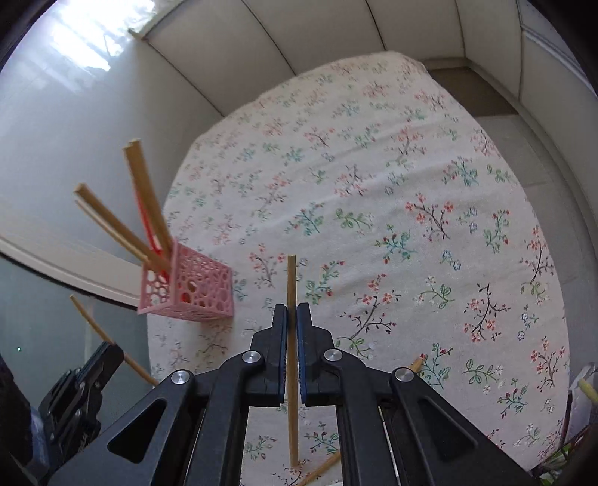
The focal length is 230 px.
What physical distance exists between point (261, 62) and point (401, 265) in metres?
0.954

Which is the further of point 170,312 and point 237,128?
point 237,128

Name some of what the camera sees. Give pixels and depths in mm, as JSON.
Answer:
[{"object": "basket", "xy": [198, 290], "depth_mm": 237}]

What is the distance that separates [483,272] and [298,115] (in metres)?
0.386

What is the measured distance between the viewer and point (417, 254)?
0.675 ft

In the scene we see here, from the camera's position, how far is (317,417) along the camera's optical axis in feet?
0.628

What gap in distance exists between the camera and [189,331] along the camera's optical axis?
0.307 m

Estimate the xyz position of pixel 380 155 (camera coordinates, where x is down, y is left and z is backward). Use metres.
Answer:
(-0.127, -0.116, -0.266)

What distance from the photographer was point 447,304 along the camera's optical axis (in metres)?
0.175

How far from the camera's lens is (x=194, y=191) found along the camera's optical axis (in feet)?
1.433

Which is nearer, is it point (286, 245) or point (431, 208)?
point (431, 208)

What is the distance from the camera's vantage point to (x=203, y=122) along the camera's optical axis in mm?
814

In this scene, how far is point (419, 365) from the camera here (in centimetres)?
16.9

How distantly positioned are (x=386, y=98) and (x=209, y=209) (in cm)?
36.7

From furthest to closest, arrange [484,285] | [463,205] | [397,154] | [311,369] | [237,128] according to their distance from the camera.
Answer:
[237,128], [397,154], [463,205], [484,285], [311,369]

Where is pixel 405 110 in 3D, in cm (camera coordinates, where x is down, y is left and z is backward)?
(-21.8, -17.4, -27.0)

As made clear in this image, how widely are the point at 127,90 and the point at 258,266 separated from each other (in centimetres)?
76.0

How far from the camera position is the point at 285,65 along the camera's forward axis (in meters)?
0.709
